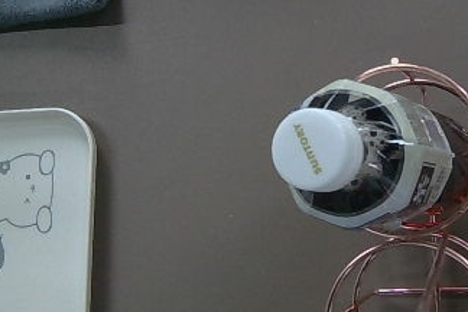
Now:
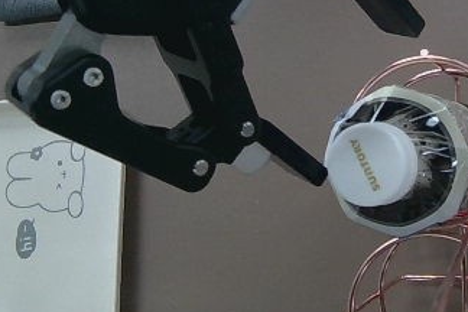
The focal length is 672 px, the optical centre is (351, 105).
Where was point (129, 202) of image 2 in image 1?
[99, 217]
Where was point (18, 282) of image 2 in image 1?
out of view
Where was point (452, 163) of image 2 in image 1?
moved
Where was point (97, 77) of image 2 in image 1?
moved
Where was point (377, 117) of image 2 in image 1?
moved
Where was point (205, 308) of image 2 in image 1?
out of view
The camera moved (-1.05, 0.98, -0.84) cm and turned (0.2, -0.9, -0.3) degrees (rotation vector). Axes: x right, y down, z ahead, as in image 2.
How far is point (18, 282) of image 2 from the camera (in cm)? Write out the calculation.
Match in image 1: out of view, so can't triangulate
Depth ≈ 48.7 cm
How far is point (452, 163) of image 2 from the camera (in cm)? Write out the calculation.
Match in image 1: it moved, so can't triangulate
Depth ≈ 28.8 cm
